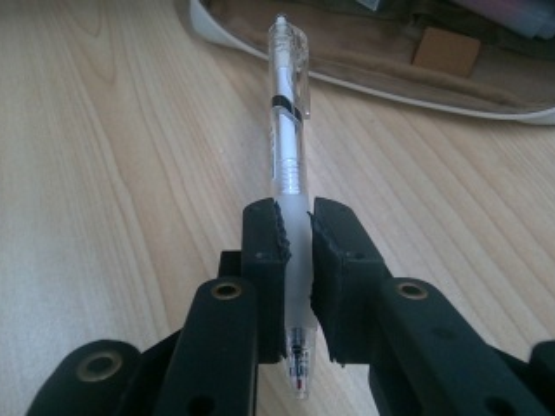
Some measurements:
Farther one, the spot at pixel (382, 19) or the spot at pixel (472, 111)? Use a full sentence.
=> Between the spot at pixel (382, 19) and the spot at pixel (472, 111), the one lying at greater depth is the spot at pixel (382, 19).
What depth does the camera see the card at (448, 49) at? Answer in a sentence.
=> The distance from the camera to the card at (448, 49) comes out to 6.9 inches.
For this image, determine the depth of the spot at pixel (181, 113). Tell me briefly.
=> The spot at pixel (181, 113) sits 7.0 inches from the camera.
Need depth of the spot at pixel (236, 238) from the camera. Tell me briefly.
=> The depth of the spot at pixel (236, 238) is 5.9 inches.
